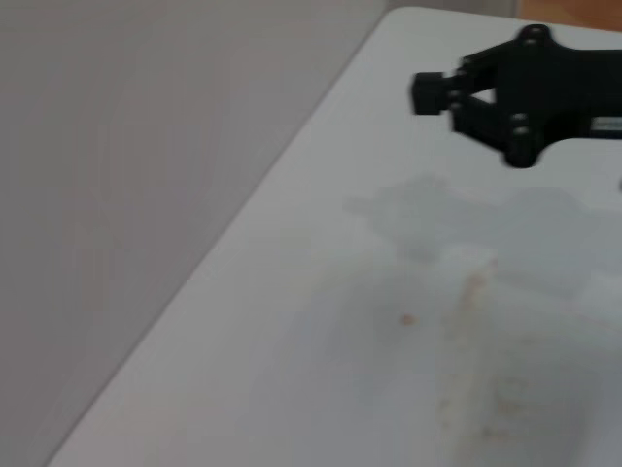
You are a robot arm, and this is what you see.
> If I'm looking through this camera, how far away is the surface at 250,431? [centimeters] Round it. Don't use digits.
thirty-seven centimetres
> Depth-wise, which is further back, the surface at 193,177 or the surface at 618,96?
the surface at 193,177
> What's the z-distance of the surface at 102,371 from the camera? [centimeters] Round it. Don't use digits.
forty centimetres
